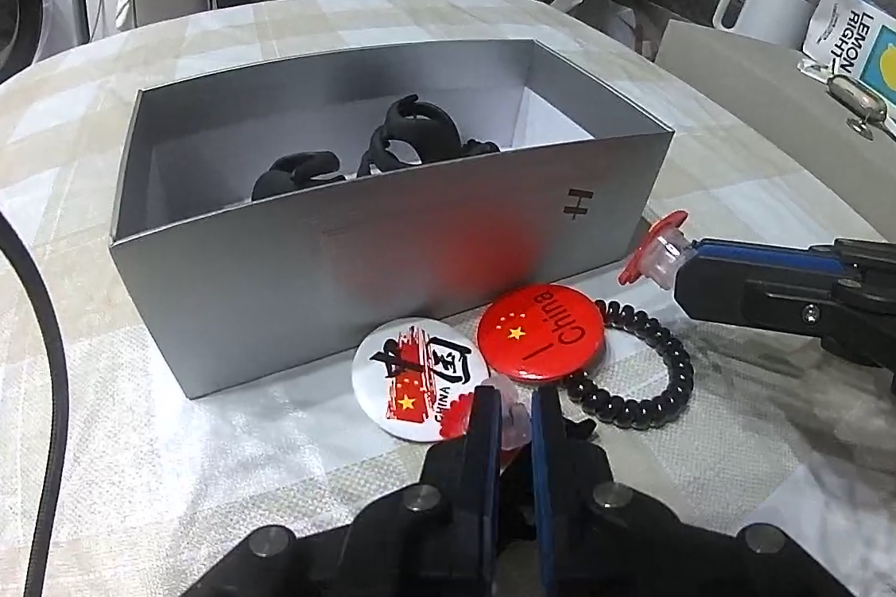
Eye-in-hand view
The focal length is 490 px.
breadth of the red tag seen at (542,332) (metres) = 0.042
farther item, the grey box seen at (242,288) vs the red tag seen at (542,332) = red tag
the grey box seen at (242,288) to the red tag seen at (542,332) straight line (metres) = 0.094
